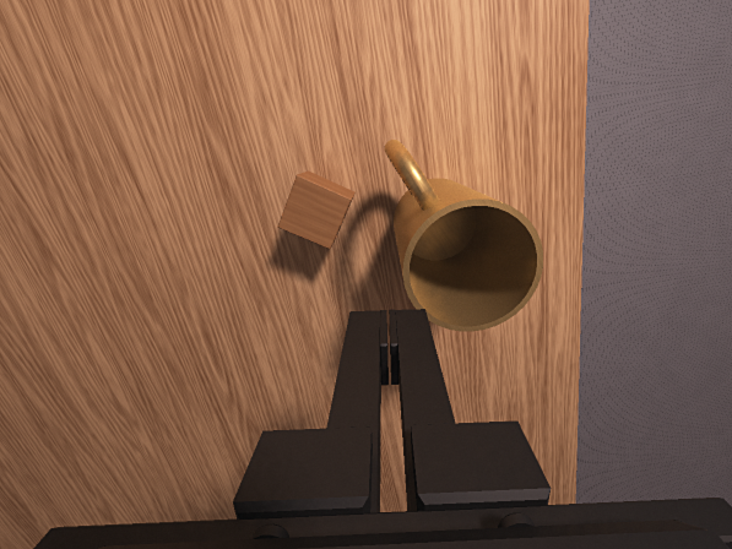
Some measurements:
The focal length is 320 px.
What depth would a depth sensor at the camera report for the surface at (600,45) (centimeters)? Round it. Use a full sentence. By my estimate, the surface at (600,45) is 86 centimeters from the camera.
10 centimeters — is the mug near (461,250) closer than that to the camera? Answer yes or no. no
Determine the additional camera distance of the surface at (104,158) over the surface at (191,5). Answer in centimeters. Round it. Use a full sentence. In this image, the surface at (104,158) is behind the surface at (191,5) by roughly 4 centimeters.
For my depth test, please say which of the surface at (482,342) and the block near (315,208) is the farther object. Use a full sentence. Looking at the surface at (482,342) and the block near (315,208), the one further back is the surface at (482,342).
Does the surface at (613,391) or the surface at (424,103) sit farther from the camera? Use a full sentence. When the surface at (613,391) and the surface at (424,103) are compared by camera distance, the farther is the surface at (613,391).
